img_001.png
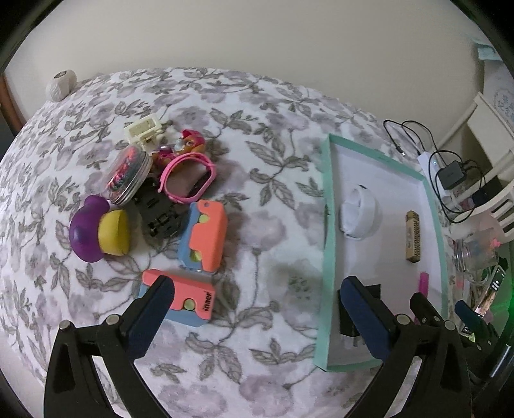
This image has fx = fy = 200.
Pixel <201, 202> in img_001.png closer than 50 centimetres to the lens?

yes

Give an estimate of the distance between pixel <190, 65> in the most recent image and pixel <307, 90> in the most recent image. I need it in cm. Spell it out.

twenty-nine centimetres

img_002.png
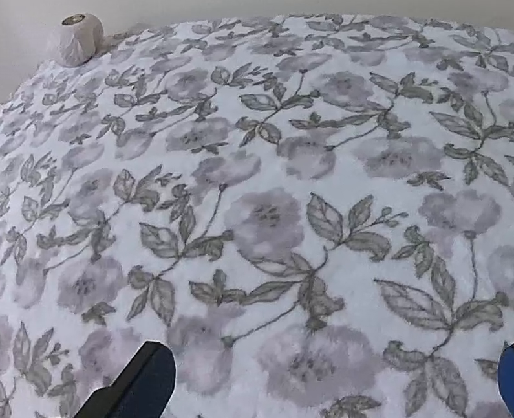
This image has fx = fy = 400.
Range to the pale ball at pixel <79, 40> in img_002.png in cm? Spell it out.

sixty-four centimetres

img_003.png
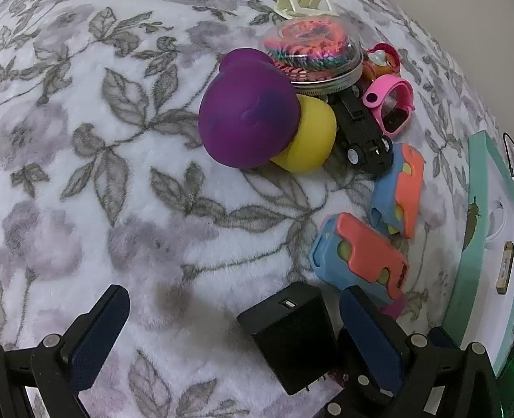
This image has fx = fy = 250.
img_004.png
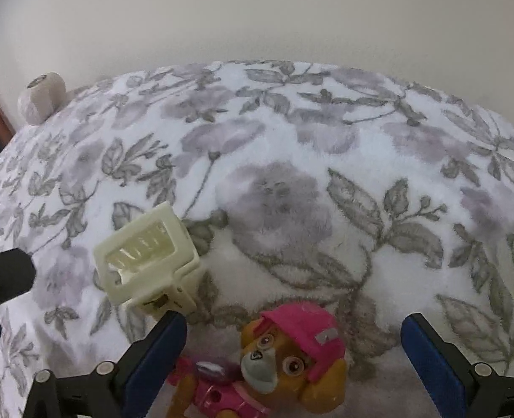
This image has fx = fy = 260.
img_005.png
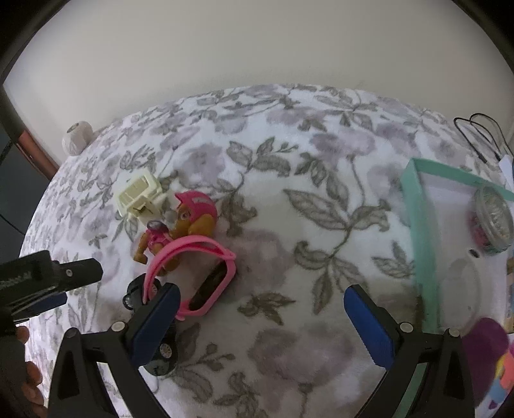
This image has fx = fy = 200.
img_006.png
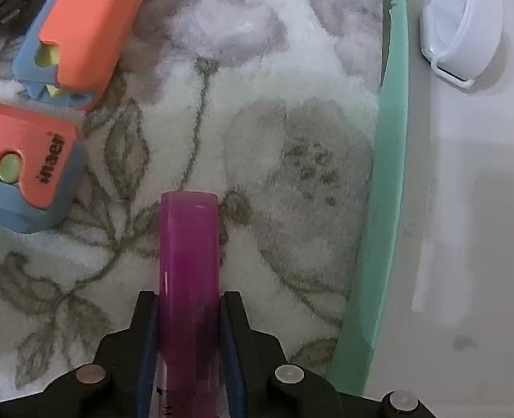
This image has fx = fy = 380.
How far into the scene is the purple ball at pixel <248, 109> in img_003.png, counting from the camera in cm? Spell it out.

ten centimetres

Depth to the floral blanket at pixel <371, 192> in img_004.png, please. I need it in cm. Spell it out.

fourteen centimetres

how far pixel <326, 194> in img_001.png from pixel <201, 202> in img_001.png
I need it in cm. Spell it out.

fifteen centimetres

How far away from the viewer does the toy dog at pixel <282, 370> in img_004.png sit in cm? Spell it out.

seven centimetres

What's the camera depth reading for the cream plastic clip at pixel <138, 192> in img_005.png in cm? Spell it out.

seventeen centimetres

